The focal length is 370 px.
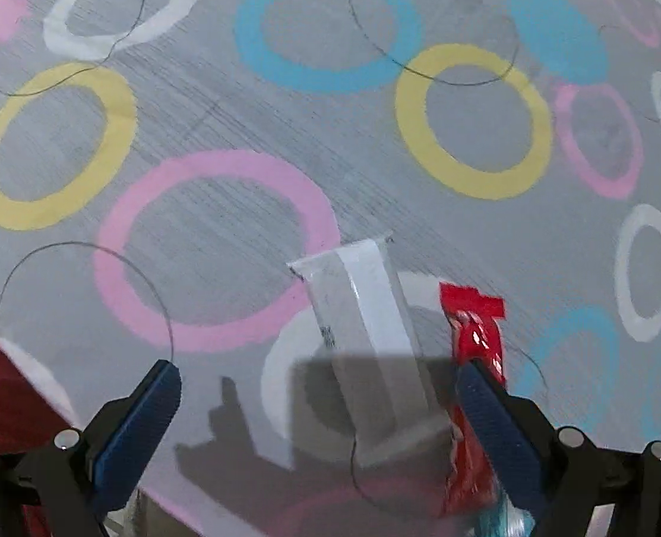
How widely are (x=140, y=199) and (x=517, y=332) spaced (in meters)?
0.209

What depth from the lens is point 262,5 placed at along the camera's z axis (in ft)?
0.542

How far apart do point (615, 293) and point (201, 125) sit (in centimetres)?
28.1

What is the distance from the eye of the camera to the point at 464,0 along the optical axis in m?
0.185

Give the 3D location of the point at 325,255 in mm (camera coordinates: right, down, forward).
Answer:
(-2, -6, 166)

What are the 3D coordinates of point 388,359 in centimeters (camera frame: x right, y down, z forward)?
(2.7, 4.2, 16.6)

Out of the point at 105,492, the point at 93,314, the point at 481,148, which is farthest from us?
the point at 481,148

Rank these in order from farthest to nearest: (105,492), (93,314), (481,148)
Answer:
(481,148) → (93,314) → (105,492)

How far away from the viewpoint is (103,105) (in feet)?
0.497

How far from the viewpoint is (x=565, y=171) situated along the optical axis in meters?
0.193

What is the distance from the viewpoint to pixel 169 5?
15.7cm

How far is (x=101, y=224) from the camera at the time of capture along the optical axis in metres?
0.151

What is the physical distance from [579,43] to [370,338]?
0.931 feet

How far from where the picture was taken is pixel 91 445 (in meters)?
0.063

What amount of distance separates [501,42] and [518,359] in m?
0.200

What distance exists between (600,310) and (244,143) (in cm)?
24.2

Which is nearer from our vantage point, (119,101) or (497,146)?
(119,101)

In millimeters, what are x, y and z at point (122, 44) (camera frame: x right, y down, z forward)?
(-117, -126, 153)

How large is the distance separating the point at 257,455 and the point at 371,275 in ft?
0.345

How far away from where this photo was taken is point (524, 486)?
65 millimetres

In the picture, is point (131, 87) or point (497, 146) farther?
point (497, 146)

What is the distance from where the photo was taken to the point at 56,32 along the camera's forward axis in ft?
0.475

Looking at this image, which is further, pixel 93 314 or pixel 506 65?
pixel 506 65
